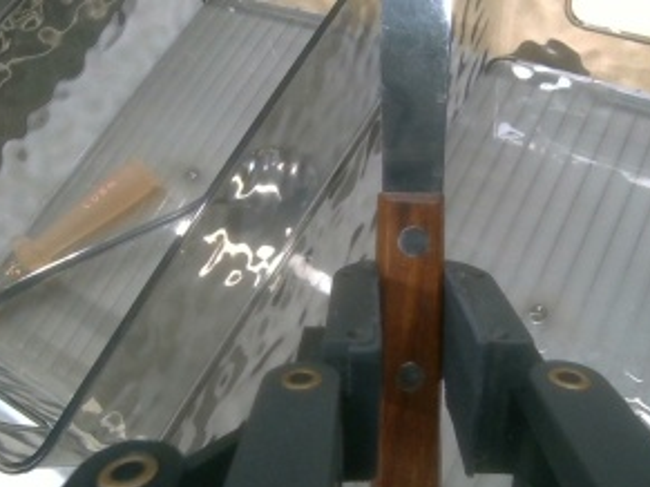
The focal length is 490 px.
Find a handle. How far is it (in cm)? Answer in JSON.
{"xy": [128, 188], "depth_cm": 24.8}
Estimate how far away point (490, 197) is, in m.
0.229
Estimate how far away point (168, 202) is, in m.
0.257
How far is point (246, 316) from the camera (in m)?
0.144
